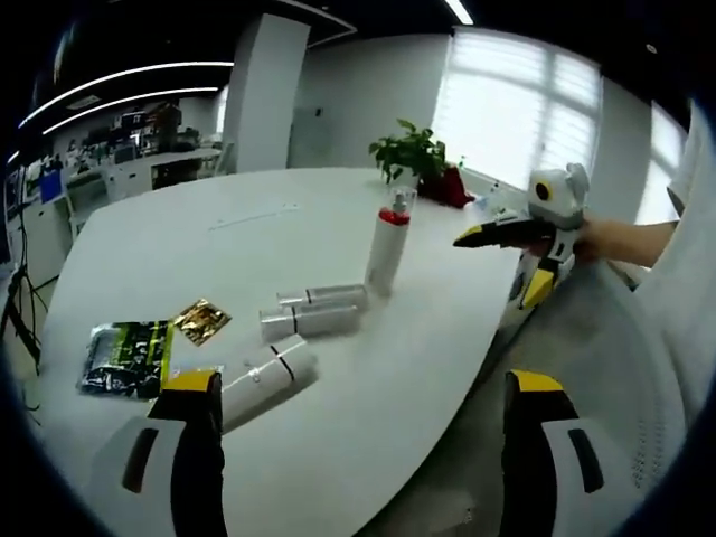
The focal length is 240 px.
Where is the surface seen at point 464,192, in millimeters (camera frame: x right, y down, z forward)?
(508, -380, 1072)

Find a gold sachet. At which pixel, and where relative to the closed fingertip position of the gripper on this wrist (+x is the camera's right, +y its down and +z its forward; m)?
[203,321], offset (-0.207, 0.019, 0.130)

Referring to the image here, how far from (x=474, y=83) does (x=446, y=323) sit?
2722 millimetres

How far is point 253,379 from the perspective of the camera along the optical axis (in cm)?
18.5

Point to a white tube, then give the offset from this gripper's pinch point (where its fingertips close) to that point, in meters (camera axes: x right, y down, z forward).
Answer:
(264,379), offset (-0.089, 0.052, 0.065)

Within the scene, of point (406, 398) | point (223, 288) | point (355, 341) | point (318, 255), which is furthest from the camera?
point (318, 255)

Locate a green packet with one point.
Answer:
[130, 356]

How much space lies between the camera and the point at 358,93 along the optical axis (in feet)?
8.34

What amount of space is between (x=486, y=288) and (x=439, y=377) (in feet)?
0.91

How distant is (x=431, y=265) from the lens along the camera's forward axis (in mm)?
499

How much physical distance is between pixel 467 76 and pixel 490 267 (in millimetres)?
2543

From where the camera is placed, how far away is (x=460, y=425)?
0.678 feet

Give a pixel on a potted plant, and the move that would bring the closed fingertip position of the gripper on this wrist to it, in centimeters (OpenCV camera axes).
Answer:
(408, 151), offset (20.2, -56.3, 81.4)

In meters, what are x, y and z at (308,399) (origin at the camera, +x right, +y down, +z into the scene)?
(-0.055, 0.131, 0.207)

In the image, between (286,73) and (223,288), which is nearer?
(223,288)

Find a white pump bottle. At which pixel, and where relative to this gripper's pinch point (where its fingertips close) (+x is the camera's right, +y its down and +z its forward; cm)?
[388, 244], offset (3.8, -8.4, 20.4)

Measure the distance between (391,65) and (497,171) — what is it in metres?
1.86

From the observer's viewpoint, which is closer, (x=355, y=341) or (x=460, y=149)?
(x=355, y=341)

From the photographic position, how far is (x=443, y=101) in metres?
2.05

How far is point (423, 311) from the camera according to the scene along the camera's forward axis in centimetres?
36.1

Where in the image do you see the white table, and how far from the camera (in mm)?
[203,235], 437 mm

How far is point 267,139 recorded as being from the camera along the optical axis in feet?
8.25

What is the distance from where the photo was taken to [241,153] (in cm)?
233.8
